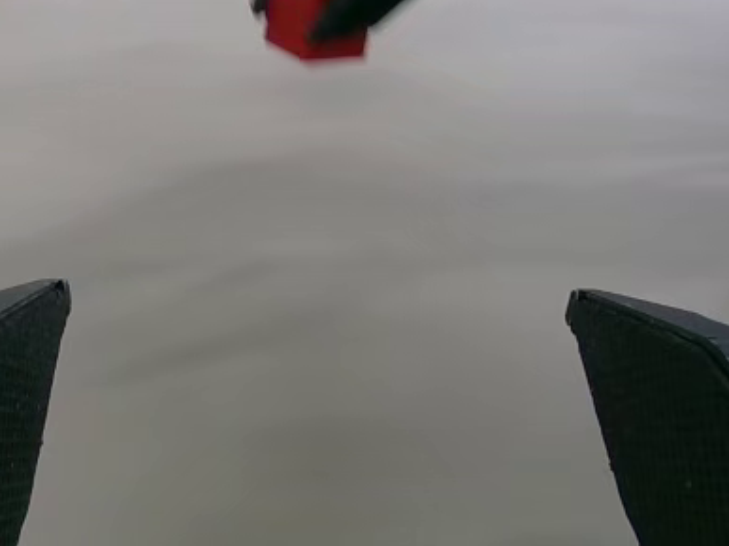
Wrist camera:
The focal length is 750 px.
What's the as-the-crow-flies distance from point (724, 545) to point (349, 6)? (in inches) 10.1
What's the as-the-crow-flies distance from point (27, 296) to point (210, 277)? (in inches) 7.2
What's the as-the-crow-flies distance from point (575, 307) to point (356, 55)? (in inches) 9.0
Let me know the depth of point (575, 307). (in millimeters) 108
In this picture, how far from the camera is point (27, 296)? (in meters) 0.084
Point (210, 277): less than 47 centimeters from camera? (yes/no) yes
